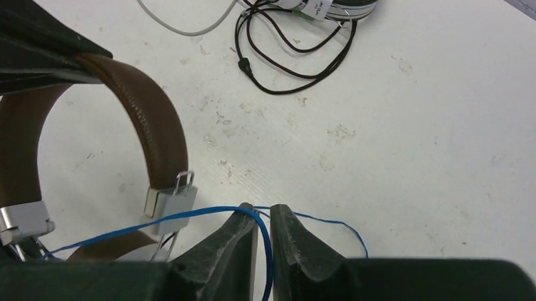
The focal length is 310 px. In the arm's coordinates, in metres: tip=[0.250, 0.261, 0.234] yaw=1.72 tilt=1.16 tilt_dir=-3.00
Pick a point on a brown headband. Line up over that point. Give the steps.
Brown headband: pixel (24, 107)
Going straight down, the gripper lands at: (262, 238)
Offset right in the picture ≈ -0.163 m
Offset up in the picture ≈ 0.075 m
Picture right, in the arm's axes = (cos(yaw), sin(yaw)) = (cos(1.72), sin(1.72)) = (-0.149, 0.989)
Picture up, in the arm's axes = (-sin(yaw), cos(yaw)) = (-0.989, -0.149)
Move = offset right × picture right + offset up × picture up = -0.163 × (-0.149, 0.989) + 0.075 × (-0.989, -0.149) = (-0.050, -0.172) m
New position = tip + move = (0.250, 0.261) + (-0.050, -0.172) = (0.200, 0.089) m
Distance to move = √((-0.050)² + (-0.172)²) = 0.179 m
Lined up before the move (within 0.02 m)? 0.179 ≥ 0.02, so no
